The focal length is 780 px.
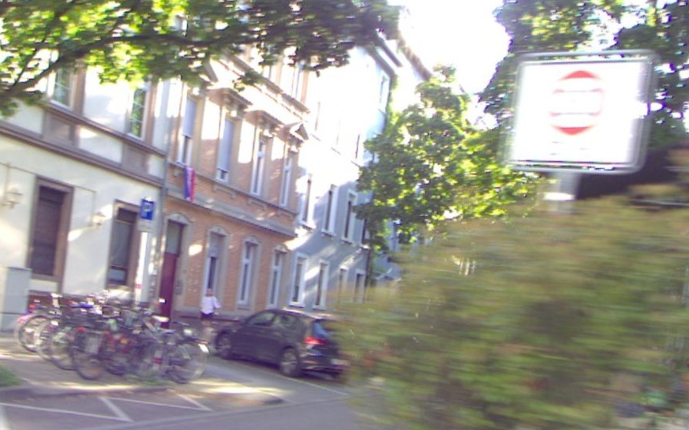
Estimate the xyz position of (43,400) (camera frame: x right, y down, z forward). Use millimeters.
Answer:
(-3540, 2090, 8627)

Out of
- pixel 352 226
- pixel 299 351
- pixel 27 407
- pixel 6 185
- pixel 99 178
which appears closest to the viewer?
pixel 27 407

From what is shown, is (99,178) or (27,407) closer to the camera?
(27,407)

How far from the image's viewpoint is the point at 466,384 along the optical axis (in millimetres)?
4099

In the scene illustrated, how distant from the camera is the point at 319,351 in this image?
17160mm

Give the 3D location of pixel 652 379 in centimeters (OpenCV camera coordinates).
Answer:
(128, 68, 360)

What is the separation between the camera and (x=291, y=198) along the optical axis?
30411 mm

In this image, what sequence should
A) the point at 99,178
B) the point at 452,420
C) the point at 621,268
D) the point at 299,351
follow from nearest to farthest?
the point at 621,268
the point at 452,420
the point at 299,351
the point at 99,178

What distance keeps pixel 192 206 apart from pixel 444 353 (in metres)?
19.4

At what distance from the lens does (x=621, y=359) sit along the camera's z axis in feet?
11.8

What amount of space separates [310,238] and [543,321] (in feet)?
91.9

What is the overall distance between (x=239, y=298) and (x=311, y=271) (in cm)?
618

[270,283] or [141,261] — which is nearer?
[141,261]

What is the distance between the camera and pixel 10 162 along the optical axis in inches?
626

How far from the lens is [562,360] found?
4.16m

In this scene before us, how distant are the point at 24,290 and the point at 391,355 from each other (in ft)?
44.3

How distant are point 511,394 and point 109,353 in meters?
7.86

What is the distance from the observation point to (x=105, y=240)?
1926cm

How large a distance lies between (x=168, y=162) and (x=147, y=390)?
11.7 m

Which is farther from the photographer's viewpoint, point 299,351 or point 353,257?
point 353,257

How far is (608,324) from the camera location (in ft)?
13.2

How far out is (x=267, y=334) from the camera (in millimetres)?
18174

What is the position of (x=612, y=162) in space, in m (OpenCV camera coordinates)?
(1.47, -0.26, 4.86)
